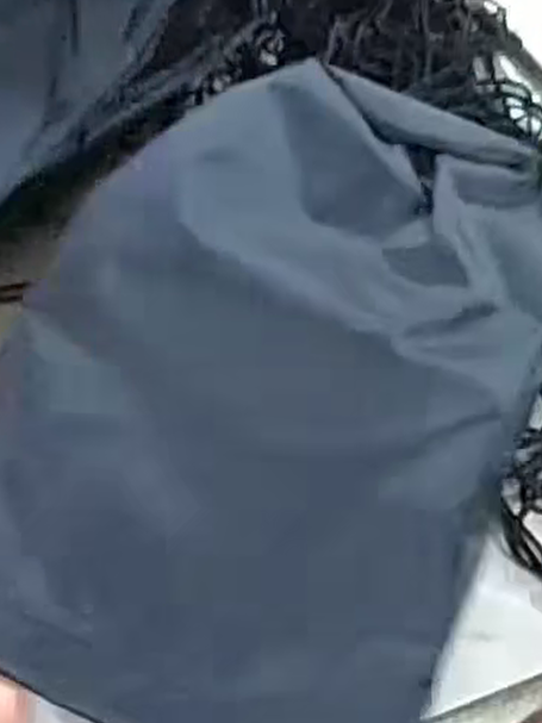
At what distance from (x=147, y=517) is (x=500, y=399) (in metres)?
0.177

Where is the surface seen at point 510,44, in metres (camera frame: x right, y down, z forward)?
(0.182, -0.239, 0.724)

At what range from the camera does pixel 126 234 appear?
0.460 metres

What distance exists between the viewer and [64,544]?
1.225 feet

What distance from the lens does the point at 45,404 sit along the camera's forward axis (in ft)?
1.317

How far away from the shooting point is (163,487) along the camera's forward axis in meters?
0.391

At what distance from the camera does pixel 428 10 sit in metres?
0.720

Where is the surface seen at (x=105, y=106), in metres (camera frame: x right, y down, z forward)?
(-0.101, -0.151, 0.561)

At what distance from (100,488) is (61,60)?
1.074 ft

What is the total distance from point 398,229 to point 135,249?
151 mm

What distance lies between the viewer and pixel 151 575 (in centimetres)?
37.0

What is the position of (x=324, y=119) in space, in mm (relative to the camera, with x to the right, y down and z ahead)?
(30, -137, 539)

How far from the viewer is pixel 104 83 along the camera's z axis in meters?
0.558

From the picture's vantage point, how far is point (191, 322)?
429 mm

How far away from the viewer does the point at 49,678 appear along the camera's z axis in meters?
0.337

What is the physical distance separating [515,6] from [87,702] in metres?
0.645
